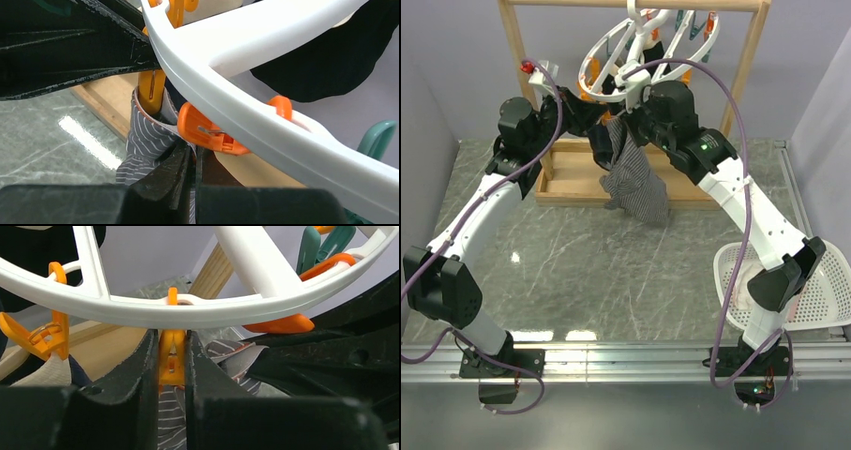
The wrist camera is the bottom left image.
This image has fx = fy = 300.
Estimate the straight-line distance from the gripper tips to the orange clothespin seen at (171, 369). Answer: About 2.1 cm
